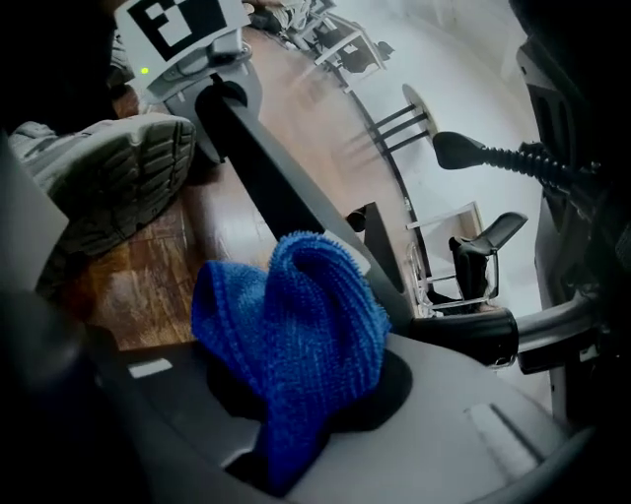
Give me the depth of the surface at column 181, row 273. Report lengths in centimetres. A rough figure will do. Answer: 13 centimetres
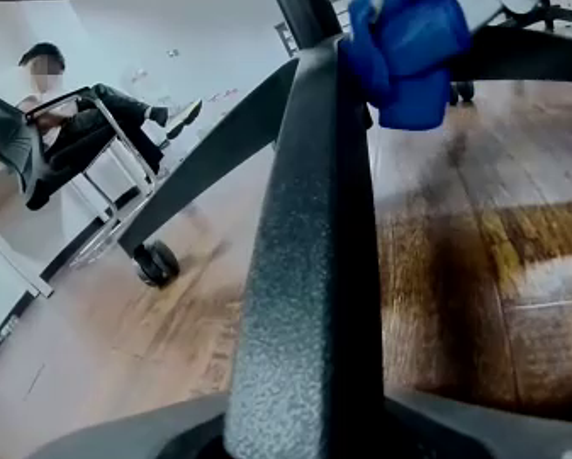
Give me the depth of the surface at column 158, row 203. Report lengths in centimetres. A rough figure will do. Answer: 30 centimetres
